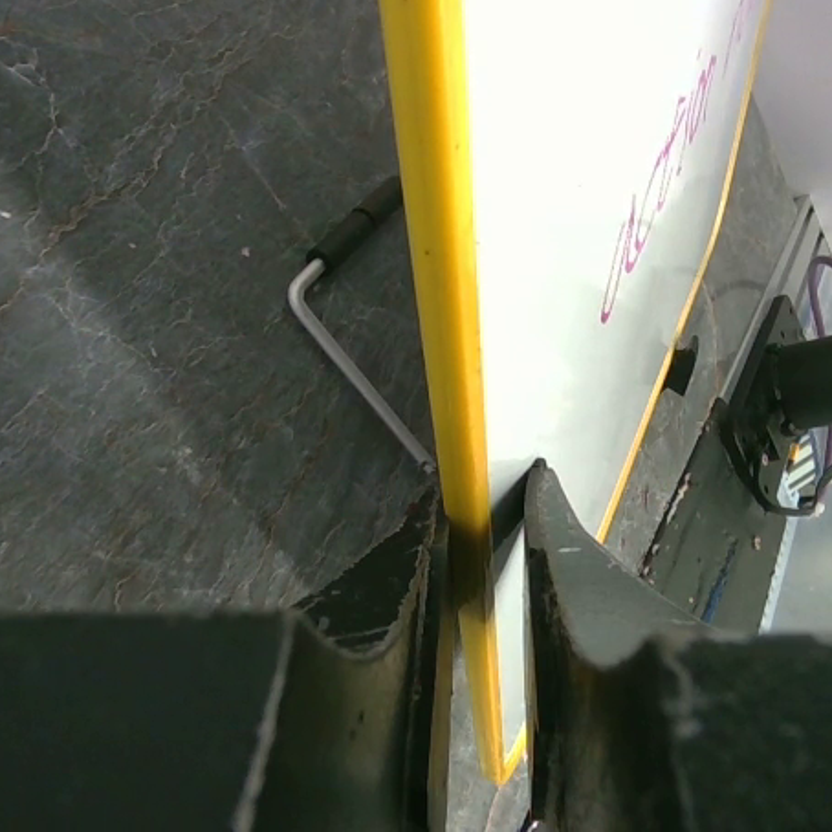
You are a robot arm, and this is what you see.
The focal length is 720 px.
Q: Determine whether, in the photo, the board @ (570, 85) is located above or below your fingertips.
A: above
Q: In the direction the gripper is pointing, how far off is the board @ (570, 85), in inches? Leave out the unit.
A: 0.8
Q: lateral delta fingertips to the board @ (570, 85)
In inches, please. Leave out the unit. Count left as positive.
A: -0.5
